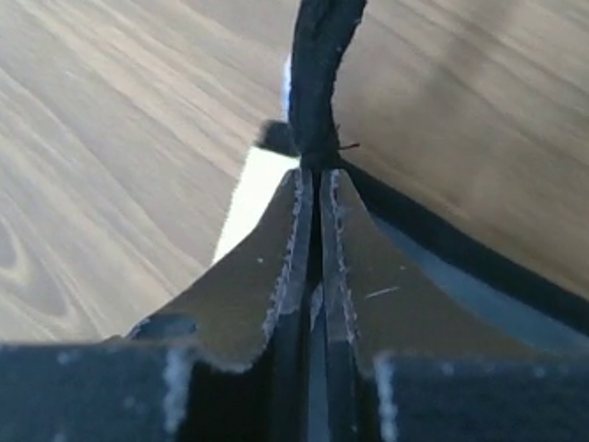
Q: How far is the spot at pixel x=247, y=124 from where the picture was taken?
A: 235 mm
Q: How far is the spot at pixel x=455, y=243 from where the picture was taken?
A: 199 mm
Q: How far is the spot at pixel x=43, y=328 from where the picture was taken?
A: 292 mm
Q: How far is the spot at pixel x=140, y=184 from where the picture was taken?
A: 261 mm
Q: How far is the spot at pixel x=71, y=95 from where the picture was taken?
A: 277 mm
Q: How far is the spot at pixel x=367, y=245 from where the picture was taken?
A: 99 mm
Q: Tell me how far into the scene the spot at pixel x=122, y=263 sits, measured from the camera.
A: 268 mm
